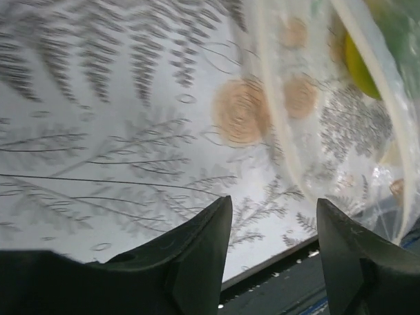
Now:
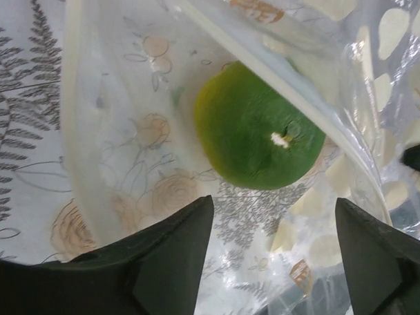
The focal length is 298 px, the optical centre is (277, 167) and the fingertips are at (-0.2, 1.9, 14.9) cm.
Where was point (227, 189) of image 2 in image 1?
[337, 103]
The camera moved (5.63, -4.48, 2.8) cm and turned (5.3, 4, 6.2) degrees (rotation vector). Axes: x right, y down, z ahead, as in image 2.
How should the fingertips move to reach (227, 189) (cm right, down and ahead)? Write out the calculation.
Same point in image 1: (337, 103)
Lens distortion: small
With the camera's turn undone = (337, 103) rotated by (-5.3, -4, -6.2) degrees = (309, 127)
Shift in x = 309 - 227 = 82 px
Pixels from centre = 309 - 277 = 32 px
Depth = (focal length * move right - pixels from centre * move ahead) / shift = (298 * 5.63 - 32 * 2.8) / 82 = (1677.74 - 89.6) / 82 = 1588.14 / 82 = 19.4 cm
Right of the camera = (x - centre x) * depth / focal length = (227 - 277) * 19.4 / 298 = -3.3 cm
Down from the camera = (y - centre y) * depth / focal length = (189 - 167) * 19.4 / 298 = 1.4 cm
Offset = (right, down, depth) - fingertips = (-3.3, 1.4, 19.4) - (-0.2, 1.9, 14.9) = (-3.1, -0.5, 4.5) cm
Is that point where the fingertips would close? no
